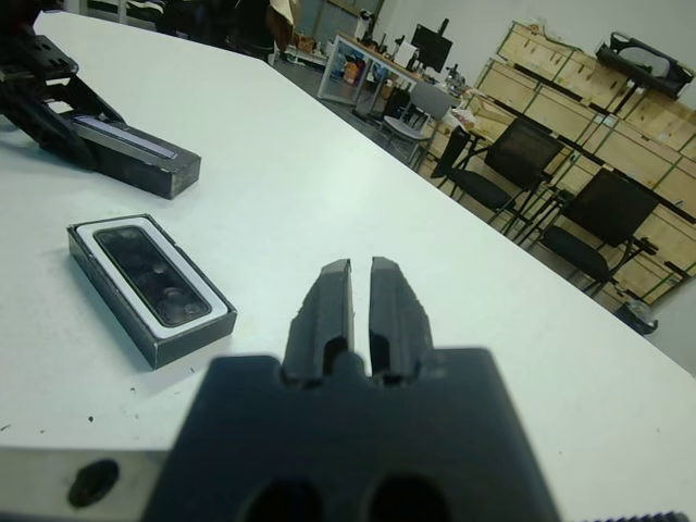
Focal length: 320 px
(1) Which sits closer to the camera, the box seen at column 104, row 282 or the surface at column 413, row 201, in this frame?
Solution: The box seen at column 104, row 282.
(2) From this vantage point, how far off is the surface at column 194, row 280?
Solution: 20.4 centimetres.
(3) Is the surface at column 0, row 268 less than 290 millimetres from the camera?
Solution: Yes.
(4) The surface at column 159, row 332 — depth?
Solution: 17.0 centimetres.
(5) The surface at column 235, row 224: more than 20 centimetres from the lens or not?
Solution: Yes.
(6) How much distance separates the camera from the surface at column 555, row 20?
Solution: 257.0 centimetres.
